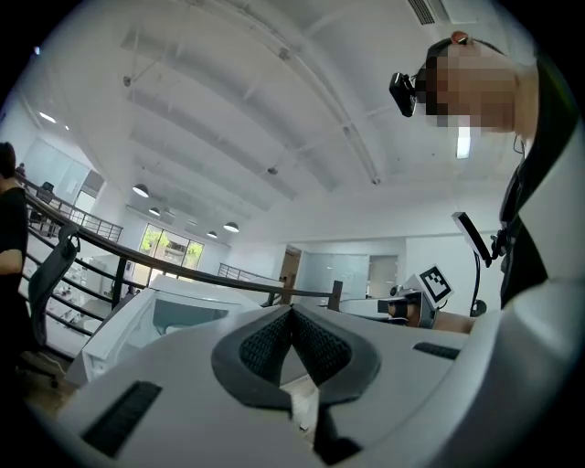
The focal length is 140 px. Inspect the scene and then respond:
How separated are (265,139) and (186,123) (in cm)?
207.7

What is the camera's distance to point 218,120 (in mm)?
2349

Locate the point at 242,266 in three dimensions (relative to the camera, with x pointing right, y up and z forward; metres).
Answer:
(-2.268, -1.429, 5.949)

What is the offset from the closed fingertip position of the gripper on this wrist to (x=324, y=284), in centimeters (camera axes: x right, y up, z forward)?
(121.2, -186.6, 496.0)

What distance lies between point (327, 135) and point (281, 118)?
970mm

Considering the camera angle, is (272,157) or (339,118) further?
(272,157)

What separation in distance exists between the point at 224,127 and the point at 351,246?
5.066 m

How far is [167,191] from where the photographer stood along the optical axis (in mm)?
4721

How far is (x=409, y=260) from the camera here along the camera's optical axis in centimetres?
214.0

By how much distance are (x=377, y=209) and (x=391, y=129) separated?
5.487ft

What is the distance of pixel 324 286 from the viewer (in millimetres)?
5043

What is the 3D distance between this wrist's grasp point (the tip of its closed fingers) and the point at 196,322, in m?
0.781

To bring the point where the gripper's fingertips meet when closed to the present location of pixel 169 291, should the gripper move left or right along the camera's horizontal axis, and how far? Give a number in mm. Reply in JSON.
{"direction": "left", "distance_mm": 477}

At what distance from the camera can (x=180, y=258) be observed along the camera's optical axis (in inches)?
219.66

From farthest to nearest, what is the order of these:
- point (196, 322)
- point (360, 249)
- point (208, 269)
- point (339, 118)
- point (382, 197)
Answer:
point (208, 269) > point (360, 249) > point (382, 197) > point (339, 118) > point (196, 322)

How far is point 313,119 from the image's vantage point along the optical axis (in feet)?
6.997

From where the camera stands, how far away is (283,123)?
2.330 metres

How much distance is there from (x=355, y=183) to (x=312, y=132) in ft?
5.804

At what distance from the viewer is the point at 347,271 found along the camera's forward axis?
15.495 ft

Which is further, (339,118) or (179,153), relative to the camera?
(179,153)

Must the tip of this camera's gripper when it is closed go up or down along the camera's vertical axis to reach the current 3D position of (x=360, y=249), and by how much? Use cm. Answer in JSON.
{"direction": "down", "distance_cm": 47.8}

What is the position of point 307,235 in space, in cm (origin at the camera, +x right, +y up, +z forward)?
(40.3, -1.7, 383.0)

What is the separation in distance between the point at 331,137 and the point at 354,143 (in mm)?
497

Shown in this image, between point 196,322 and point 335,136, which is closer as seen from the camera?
point 196,322

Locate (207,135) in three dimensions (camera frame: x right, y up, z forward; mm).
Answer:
(-2154, 2514, 2738)

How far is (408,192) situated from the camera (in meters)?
2.468

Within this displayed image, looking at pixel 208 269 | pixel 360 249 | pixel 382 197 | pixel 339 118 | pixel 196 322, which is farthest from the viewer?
pixel 208 269
